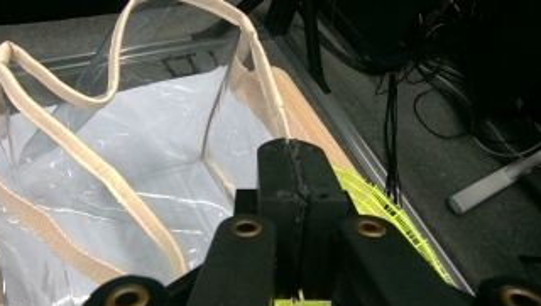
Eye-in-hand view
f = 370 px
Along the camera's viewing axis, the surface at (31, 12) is 1125 millimeters out.
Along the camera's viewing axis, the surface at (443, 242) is 1262 millimeters out.
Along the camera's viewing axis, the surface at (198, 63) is 1355 millimeters out.
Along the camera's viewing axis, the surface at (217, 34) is 1434 millimeters out.
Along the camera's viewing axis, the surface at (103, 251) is 338 millimeters out.
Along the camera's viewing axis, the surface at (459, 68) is 1793 millimeters out.
